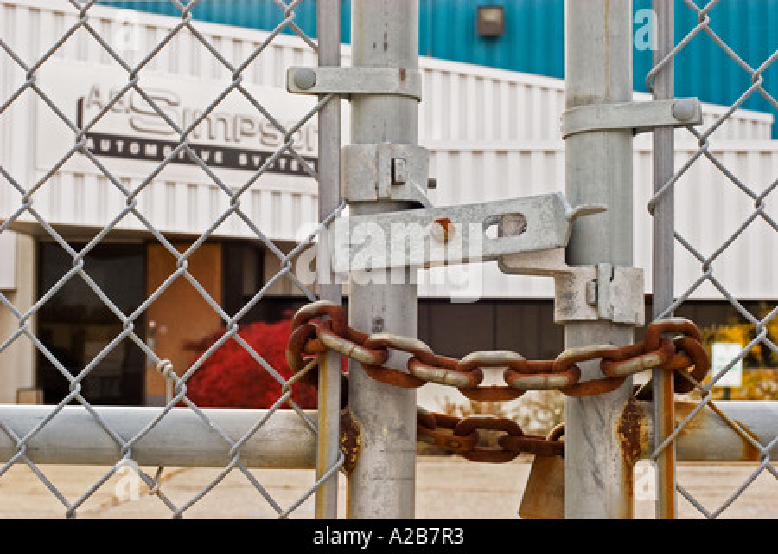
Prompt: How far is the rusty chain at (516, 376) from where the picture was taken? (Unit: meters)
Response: 0.951m

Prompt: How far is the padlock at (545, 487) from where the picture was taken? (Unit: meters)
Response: 1.075m

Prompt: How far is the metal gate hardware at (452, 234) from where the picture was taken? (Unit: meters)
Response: 0.982m

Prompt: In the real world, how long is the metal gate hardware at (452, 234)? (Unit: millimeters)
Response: 183mm

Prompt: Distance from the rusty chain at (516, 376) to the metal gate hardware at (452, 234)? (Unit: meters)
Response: 0.107m

